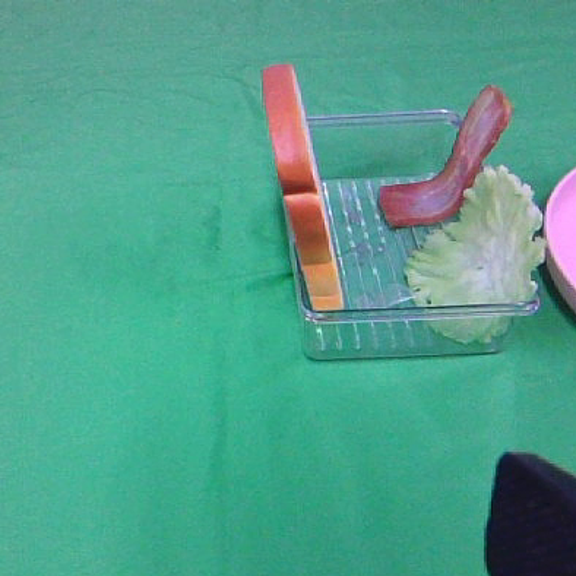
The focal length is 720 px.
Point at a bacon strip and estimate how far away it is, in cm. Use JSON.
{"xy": [448, 177], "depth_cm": 52.1}
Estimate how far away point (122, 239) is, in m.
0.516
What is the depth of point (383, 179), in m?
0.552
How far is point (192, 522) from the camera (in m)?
0.375
